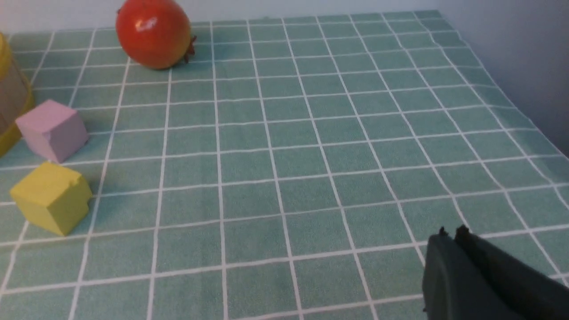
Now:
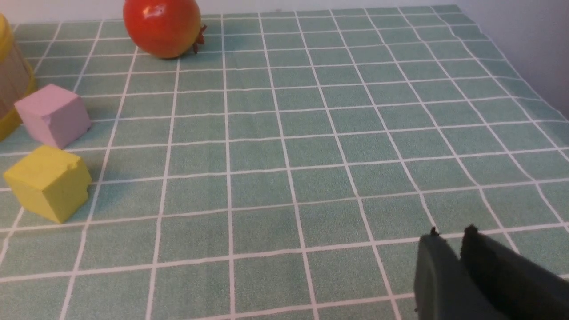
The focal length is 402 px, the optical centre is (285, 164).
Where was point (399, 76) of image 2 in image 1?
[381, 85]
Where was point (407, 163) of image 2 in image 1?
[387, 173]
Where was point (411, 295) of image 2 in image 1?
[389, 300]
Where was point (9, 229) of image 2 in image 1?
[16, 242]
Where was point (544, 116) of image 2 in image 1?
[516, 124]
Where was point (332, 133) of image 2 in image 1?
[317, 144]
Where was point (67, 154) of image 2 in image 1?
[69, 170]
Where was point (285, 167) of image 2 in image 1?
[273, 178]
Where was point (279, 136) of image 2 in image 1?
[267, 147]
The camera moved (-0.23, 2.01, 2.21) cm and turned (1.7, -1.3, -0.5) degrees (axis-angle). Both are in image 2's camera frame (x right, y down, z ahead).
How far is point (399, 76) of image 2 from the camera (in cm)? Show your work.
In image 1: (381, 85)
Lens distortion: small
Corrected for the turn = (381, 85) rotated by (-1.7, 1.3, 0.5) degrees = (391, 98)
Shift in y = 98 − 76 = 22 px
Pixels from centre = 98 − 164 = -66 px
Depth = (focal length × move down − pixels from centre × move ahead) / shift = (402 × 2.01 − (-66) × 2.21) / 22 = (808.02 − (-145.86)) / 22 = 953.88 / 22 = 43.4 cm
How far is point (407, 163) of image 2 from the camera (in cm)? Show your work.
In image 1: (387, 173)
Lens distortion: small
Corrected for the turn = (387, 173) rotated by (-1.7, 1.3, 0.5) degrees = (397, 186)
Shift in y = 186 − 163 = 23 px
Pixels from centre = 186 − 164 = 22 px
Depth = (focal length × move down − pixels from centre × move ahead) / shift = (402 × 2.01 − 22 × 2.21) / 23 = (808.02 − 48.62) / 23 = 759.4 / 23 = 33.0 cm
